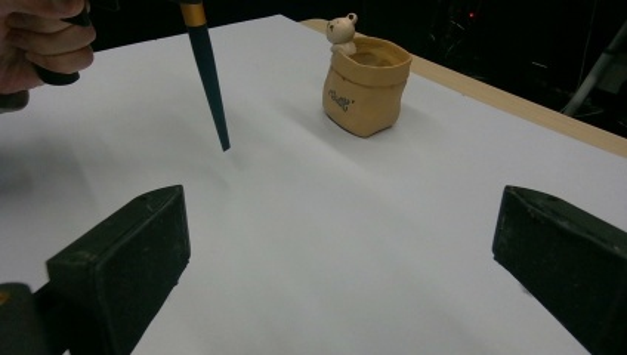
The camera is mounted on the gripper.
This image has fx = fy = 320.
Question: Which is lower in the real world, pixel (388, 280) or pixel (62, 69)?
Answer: Pixel (388, 280)

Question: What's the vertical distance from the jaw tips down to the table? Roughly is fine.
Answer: Approximately 11 cm

